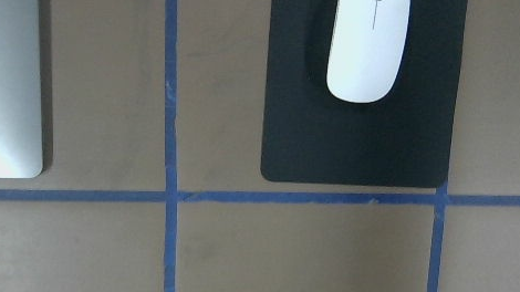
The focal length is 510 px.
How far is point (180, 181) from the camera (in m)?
0.440
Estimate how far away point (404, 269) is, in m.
0.464
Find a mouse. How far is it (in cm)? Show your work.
Location: (371, 22)
Edges: (334, 26), (405, 37)
Apparent span = √((405 - 334)² + (37 - 26)²) = 72 px
True span ≈ 5.8 cm
Distance from the camera = focal length × true span / apparent span = 510 × 5.8 / 72 = 41.1 cm
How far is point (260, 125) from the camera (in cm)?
43.6
